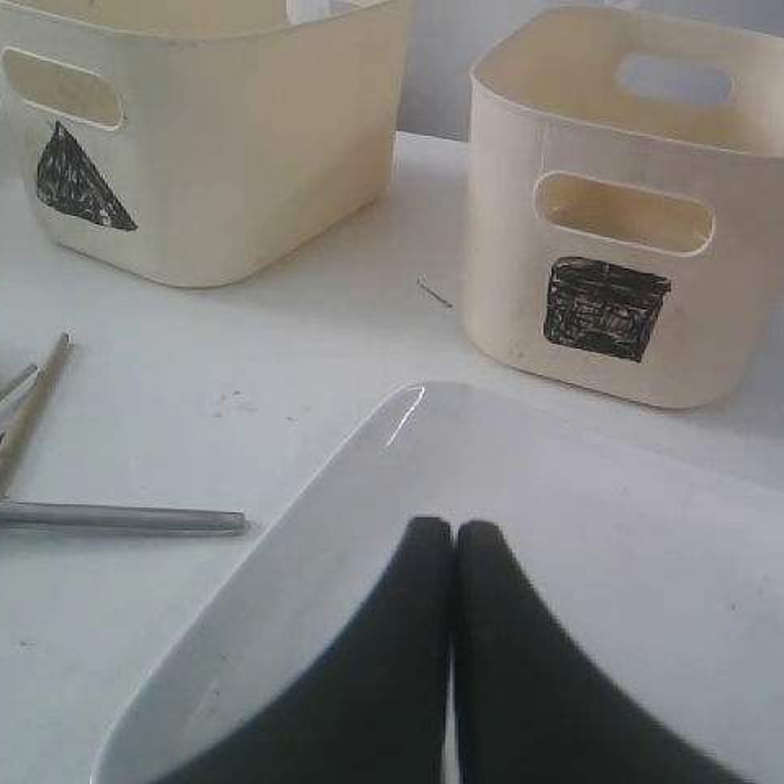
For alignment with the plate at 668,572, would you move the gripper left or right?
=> right
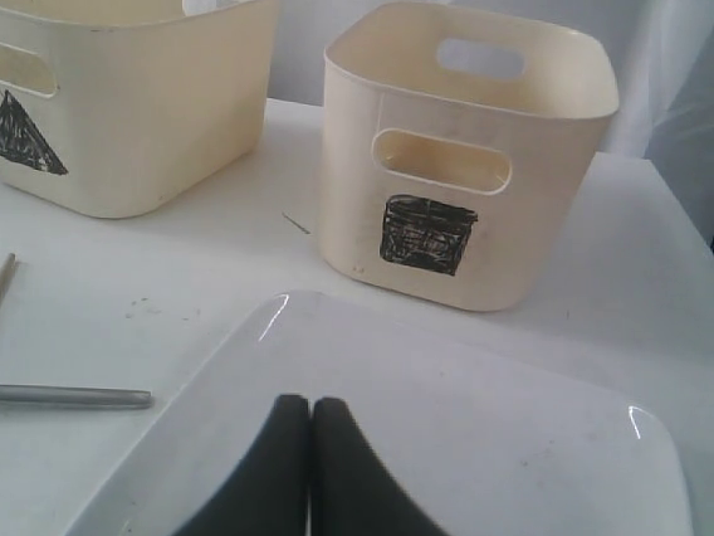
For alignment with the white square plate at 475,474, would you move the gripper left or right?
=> right
